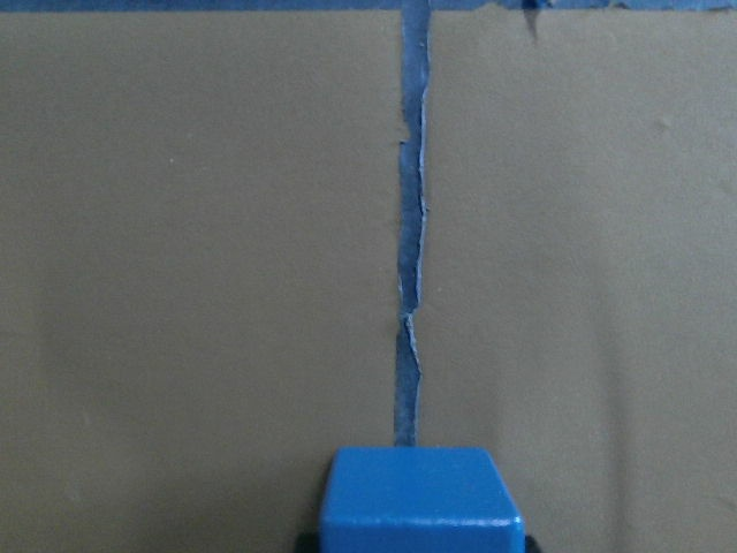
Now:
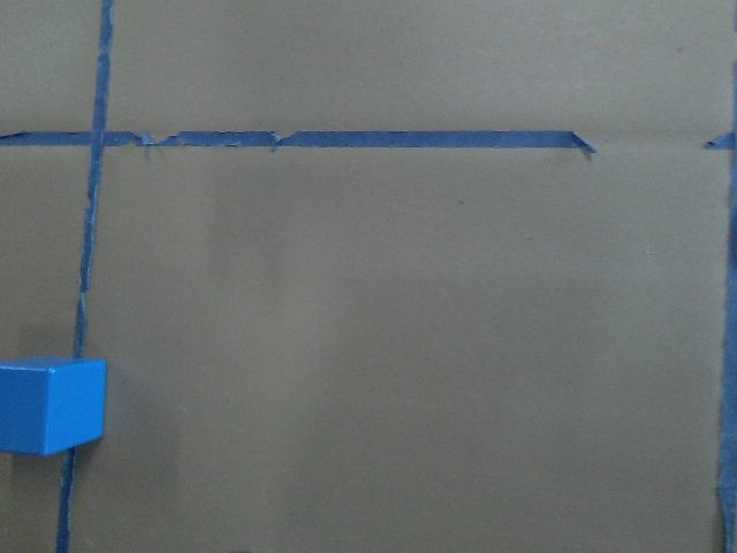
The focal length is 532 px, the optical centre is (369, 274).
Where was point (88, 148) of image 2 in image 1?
[396, 14]
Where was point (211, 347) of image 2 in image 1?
[690, 407]
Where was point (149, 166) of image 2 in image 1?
[539, 51]
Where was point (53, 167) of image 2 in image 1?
[319, 56]
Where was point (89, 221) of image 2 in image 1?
[410, 168]
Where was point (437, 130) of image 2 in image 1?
out of view
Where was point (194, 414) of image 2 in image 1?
[659, 534]
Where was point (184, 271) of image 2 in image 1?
[628, 262]
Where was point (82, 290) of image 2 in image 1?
[405, 308]
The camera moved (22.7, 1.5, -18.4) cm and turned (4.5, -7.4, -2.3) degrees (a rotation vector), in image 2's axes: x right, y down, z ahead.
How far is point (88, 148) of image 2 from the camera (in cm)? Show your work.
Match in image 1: (396, 14)
Lens distortion: small
Without the rotation = (396, 14) rotated by (-4.5, 7.4, 2.3) degrees = (473, 63)
Disparity in x = 473 − 88 = 385 px
Pixels from centre = 473 − 369 = 104 px
Depth = (focal length × move right − pixels from centre × move ahead) ÷ disparity = (532 × 22.7 − 104 × (-18.4)) ÷ 385 = (12076.4 − (-1913.6)) ÷ 385 = 13990 ÷ 385 = 36.3 cm
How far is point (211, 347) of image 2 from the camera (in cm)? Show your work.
Match in image 1: (690, 407)
Lens distortion: small
Without the rotation = (690, 407) rotated by (-4.5, 7.4, 2.3) degrees = (795, 483)
Disparity in x = 795 − 211 = 584 px
Pixels from centre = 795 − 369 = 426 px
Depth = (focal length × move right − pixels from centre × move ahead) ÷ disparity = (532 × 22.7 − 426 × (-18.4)) ÷ 584 = (12076.4 − (-7838.4)) ÷ 584 = 19914.8 ÷ 584 = 34.1 cm
